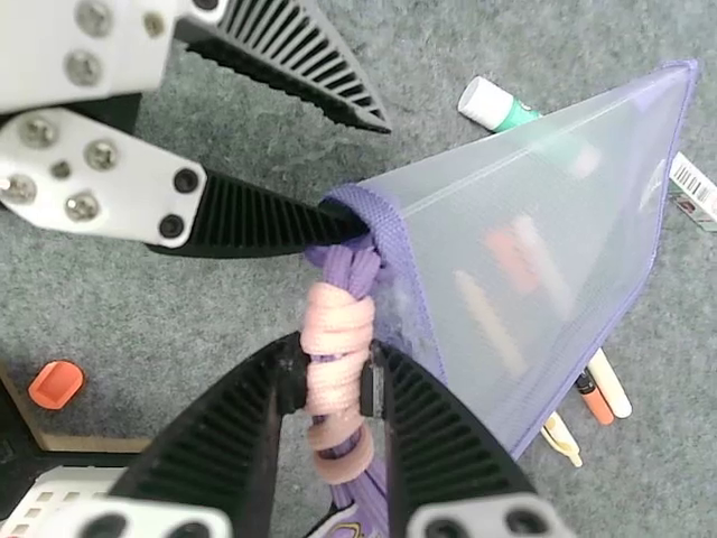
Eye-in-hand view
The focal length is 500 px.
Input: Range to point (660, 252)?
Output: 30.8 cm
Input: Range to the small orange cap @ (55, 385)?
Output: 23.3 cm
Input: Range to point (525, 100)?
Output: 28.2 cm
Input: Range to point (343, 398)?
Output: 11.0 cm
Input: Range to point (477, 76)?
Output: 27.2 cm
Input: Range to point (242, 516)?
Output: 7.9 cm
